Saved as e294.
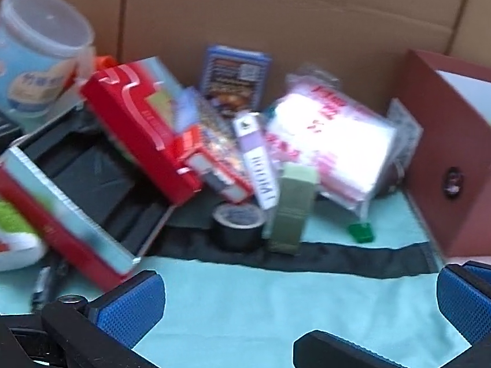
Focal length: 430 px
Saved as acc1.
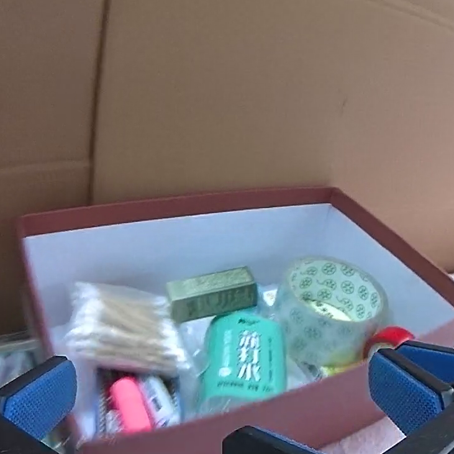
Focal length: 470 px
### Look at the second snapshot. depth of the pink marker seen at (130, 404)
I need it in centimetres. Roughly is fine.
27 centimeters

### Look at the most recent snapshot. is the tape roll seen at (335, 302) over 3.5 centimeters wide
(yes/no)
yes

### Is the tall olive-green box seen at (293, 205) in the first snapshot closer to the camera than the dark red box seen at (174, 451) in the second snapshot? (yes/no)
no

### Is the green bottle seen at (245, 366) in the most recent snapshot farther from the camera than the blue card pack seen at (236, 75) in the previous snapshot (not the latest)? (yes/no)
no

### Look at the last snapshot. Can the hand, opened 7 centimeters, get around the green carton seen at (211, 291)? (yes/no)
yes

